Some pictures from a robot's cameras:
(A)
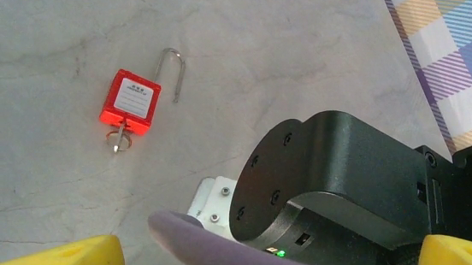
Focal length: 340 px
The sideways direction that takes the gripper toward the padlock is left.
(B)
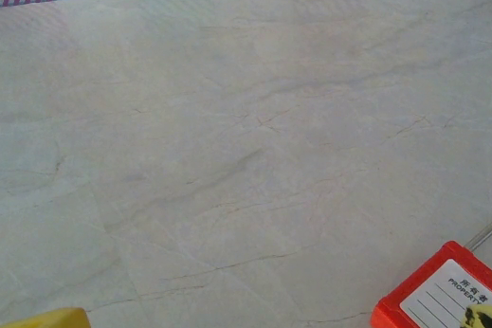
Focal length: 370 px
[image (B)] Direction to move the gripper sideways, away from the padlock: left.
